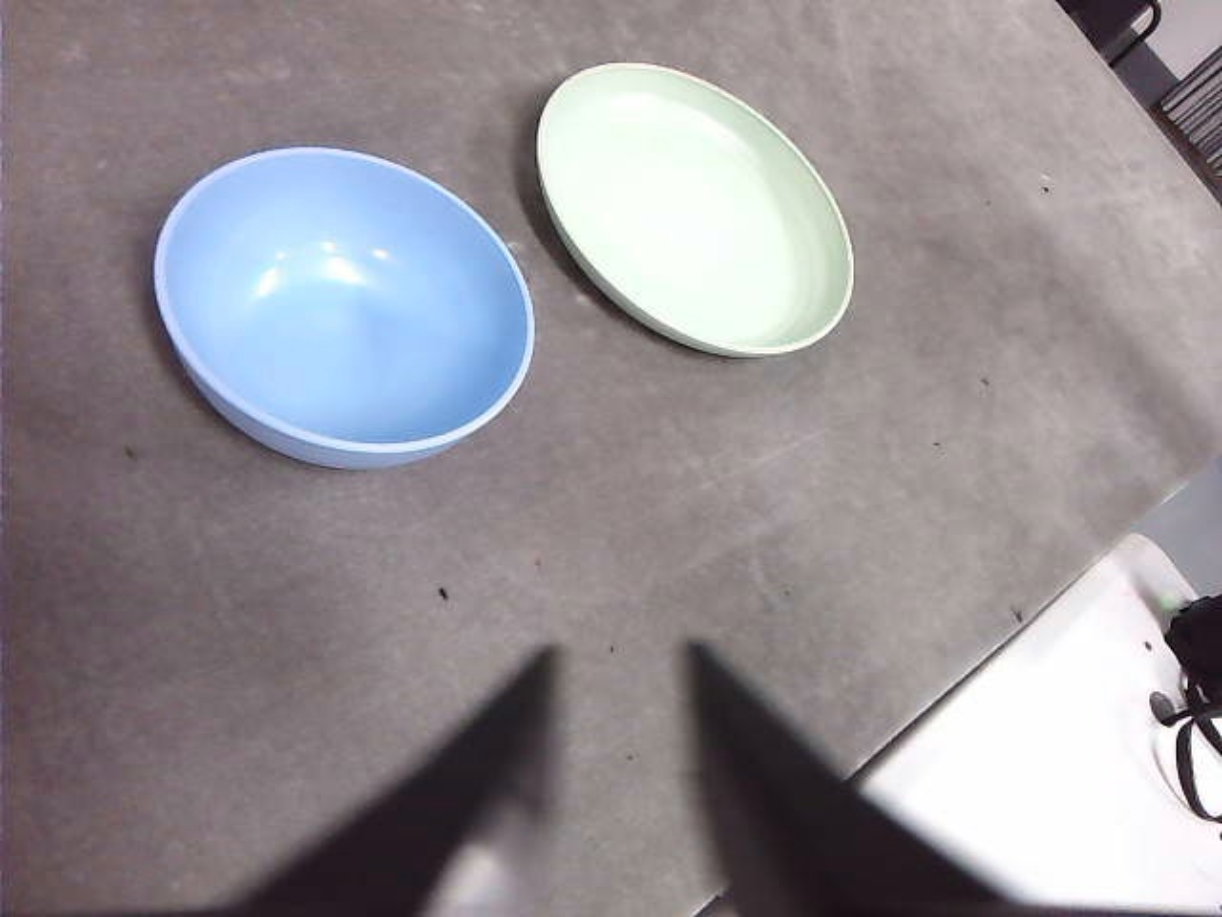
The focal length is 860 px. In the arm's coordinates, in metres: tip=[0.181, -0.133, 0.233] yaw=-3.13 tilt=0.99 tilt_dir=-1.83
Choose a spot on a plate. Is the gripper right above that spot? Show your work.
Plate: pixel (692, 209)
Where the gripper would land: (384, 879)
Error right in the picture ≈ 0.121 m
Error up in the picture ≈ 0.361 m
Picture right, in the arm's axes = (cos(yaw), sin(yaw)) = (cos(-3.13), sin(-3.13)) = (-1.000, -0.012)
Picture up, in the arm's axes = (-sin(yaw), cos(yaw)) = (0.012, -1.000)
Move = error right × picture right + error up × picture up = 0.121 × (-1.000, -0.012) + 0.361 × (0.012, -1.000) = (-0.117, -0.362) m
Target = tip + move = (0.181, -0.133) + (-0.117, -0.362) = (0.064, -0.495) m
Distance to move = √((-0.117)² + (-0.362)²) = 0.380 m
Lined up (within 0.02 m)? 0.380 ≥ 0.02, so no
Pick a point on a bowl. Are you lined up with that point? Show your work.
Bowl: pixel (346, 308)
Where the gripper would land: (384, 879)
Error right in the picture ≈ -0.053 m
Error up in the picture ≈ 0.215 m
Picture right, in the arm's axes = (cos(yaw), sin(yaw)) = (cos(-3.13), sin(-3.13)) = (-1.000, -0.012)
Picture up, in the arm's axes = (-sin(yaw), cos(yaw)) = (0.012, -1.000)
Move = error right × picture right + error up × picture up = -0.053 × (-1.000, -0.012) + 0.215 × (0.012, -1.000) = (0.056, -0.214) m
Target = tip + move = (0.181, -0.133) + (0.056, -0.214) = (0.237, -0.347) m
Distance to move = √(0.056² + (-0.214)²) = 0.221 m
Lined up (within 0.02 m)? 0.221 ≥ 0.02, so no
